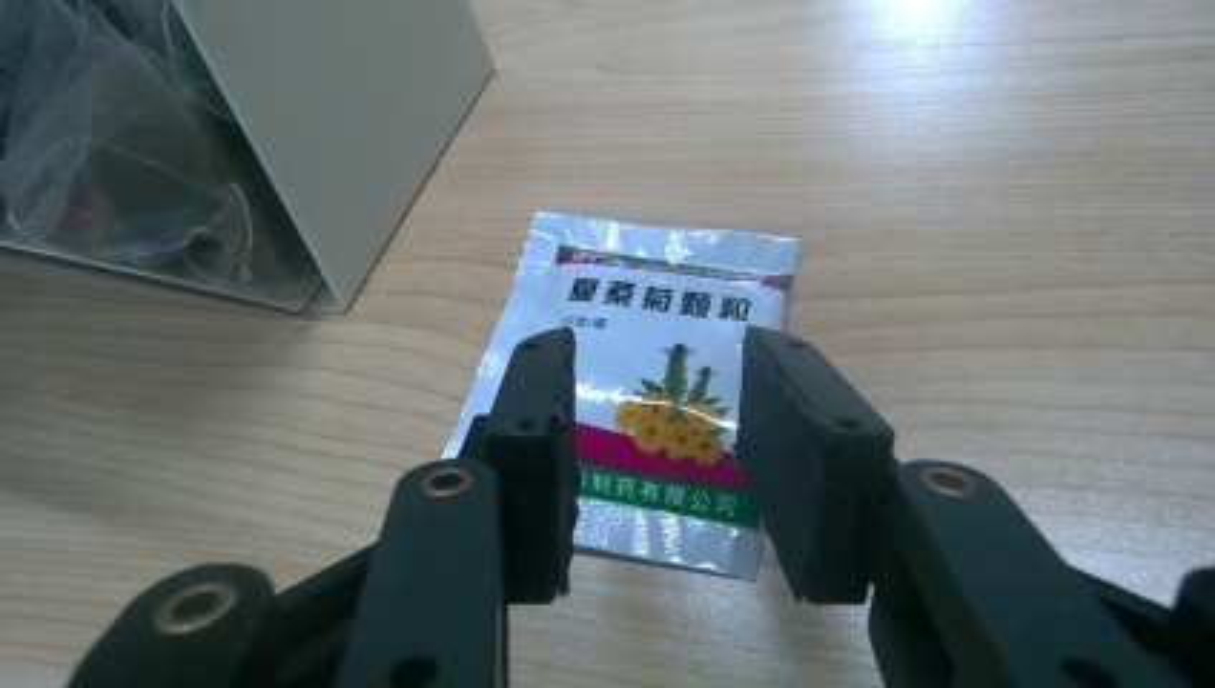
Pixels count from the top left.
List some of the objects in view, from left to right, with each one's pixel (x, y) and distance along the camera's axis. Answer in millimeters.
- clear plastic bag: [124, 150]; 135 mm
- gray box: [348, 110]; 179 mm

